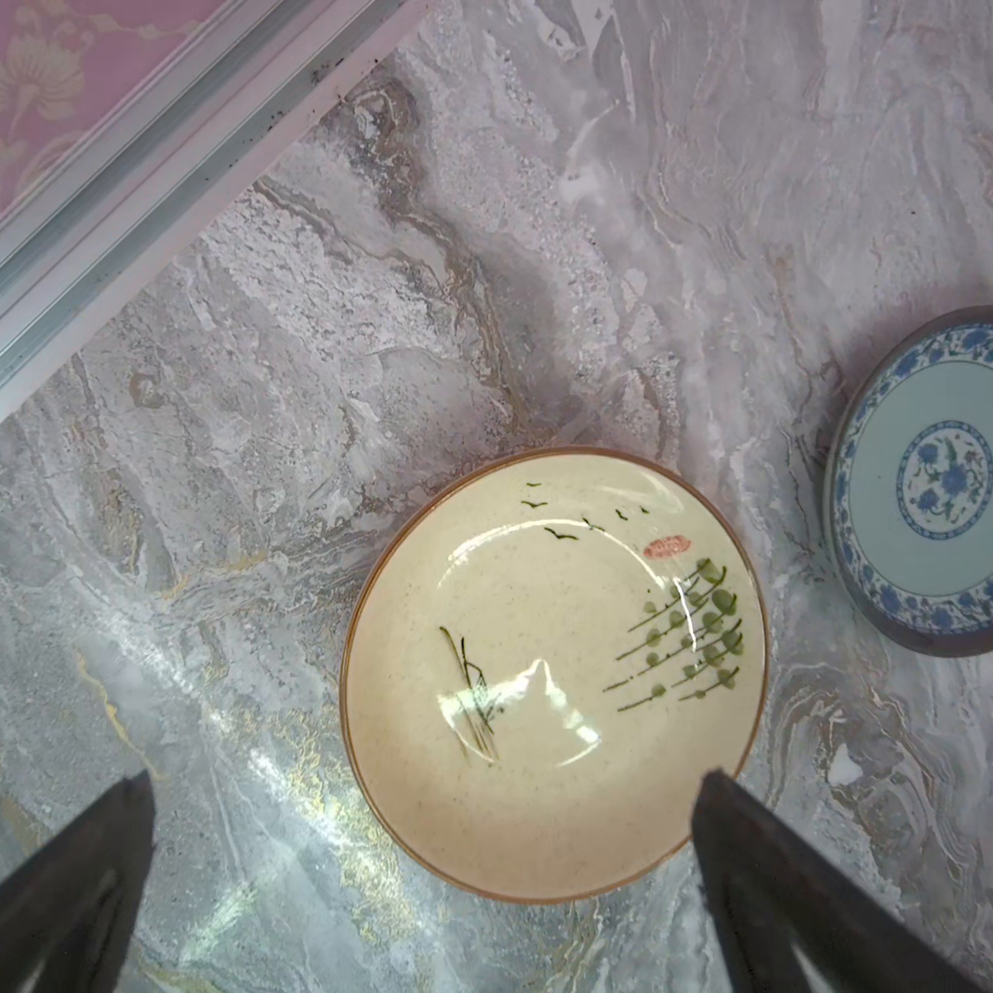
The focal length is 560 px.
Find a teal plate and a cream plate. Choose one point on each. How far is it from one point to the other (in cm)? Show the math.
Teal plate: at (967, 498), depth: about 27.3 cm
Cream plate: at (554, 667), depth: about 24.9 cm
Difference across the image: about 22.0 cm
Depth difference = 27.3 - 24.9 = 2.4 cm
Distance = sqrt(difference across the image^2 + depth difference^2) = sqrt(22.0^2 + 2.4^2) = 22.1 cm
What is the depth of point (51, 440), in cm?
22.0
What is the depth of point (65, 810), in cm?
23.5
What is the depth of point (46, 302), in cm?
22.1
